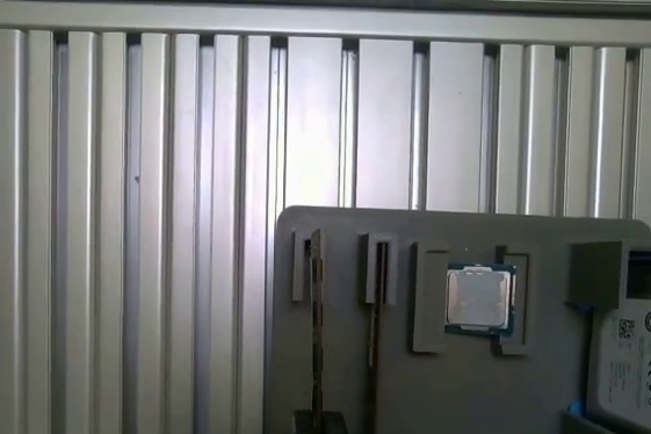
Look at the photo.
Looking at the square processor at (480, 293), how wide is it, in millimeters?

33 mm

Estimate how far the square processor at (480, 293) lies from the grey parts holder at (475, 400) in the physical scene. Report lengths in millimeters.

60 mm

